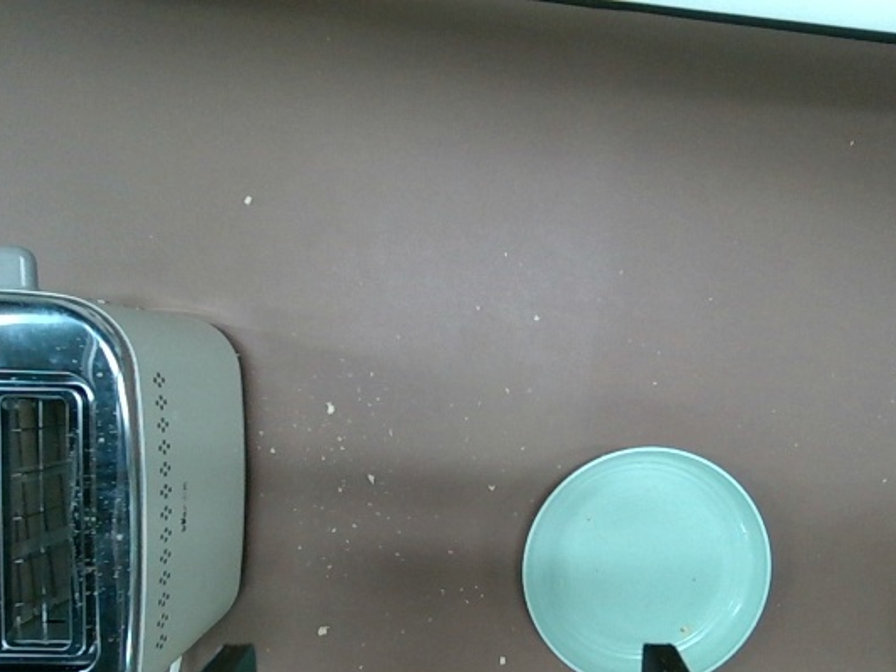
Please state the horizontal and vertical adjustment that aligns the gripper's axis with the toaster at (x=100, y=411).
You'd go 20 cm to the left and 5 cm up.

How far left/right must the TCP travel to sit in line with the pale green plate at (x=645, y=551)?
About 14 cm to the right, I think.

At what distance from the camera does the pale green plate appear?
I'd estimate 53 cm.

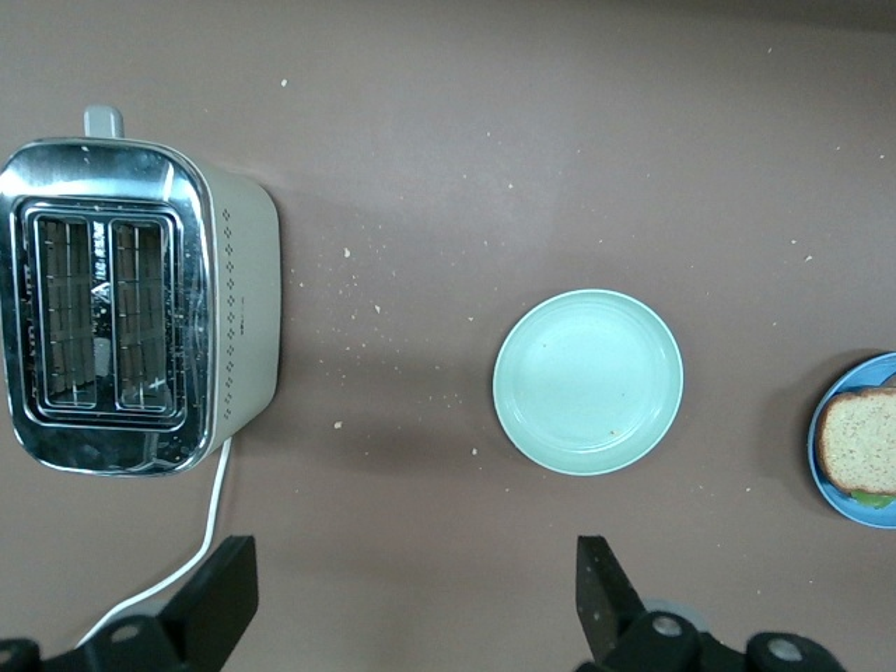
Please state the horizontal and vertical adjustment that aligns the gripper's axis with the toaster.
You'd go 23 cm to the left and 11 cm up.

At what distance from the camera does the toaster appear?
I'd estimate 42 cm.

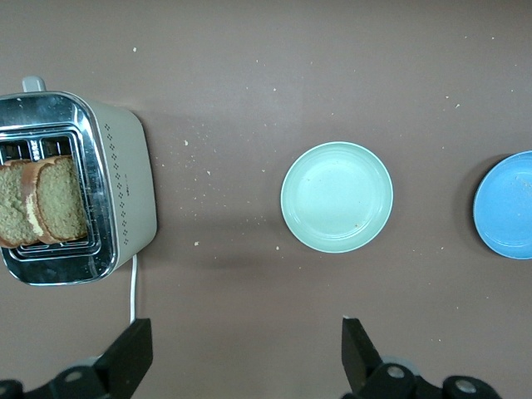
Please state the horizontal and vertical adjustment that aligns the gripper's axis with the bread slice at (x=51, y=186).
You'd go 25 cm to the left and 6 cm up.

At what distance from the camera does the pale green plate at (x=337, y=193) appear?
I'd estimate 58 cm.

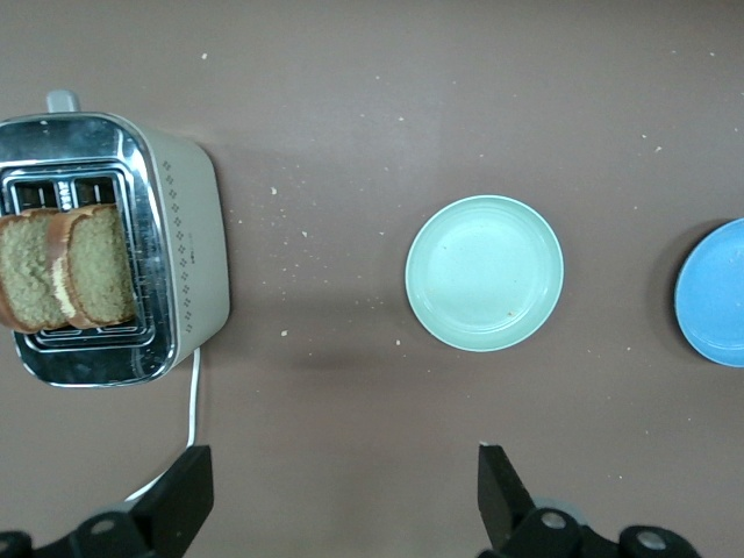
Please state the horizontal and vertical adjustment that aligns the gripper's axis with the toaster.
You'd go 25 cm to the left and 15 cm up.

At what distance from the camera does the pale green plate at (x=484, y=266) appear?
I'd estimate 58 cm.

